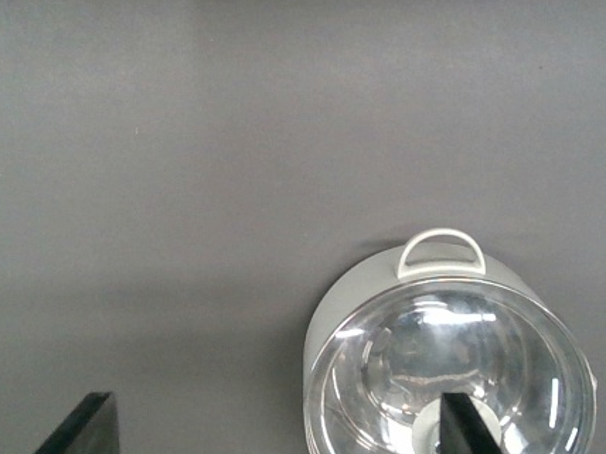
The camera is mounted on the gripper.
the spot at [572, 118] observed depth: 54 centimetres
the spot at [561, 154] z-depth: 54 centimetres
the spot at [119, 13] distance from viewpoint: 53 centimetres
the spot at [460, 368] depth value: 56 centimetres
